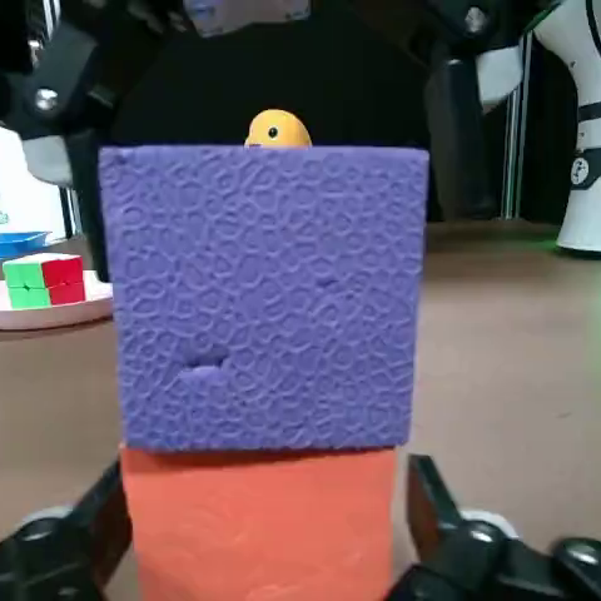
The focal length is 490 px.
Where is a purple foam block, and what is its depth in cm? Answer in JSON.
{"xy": [266, 293], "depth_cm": 9.6}
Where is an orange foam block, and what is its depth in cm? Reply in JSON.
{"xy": [261, 525], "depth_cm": 10.8}
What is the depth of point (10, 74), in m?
0.16
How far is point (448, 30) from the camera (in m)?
0.16
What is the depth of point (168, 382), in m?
0.10
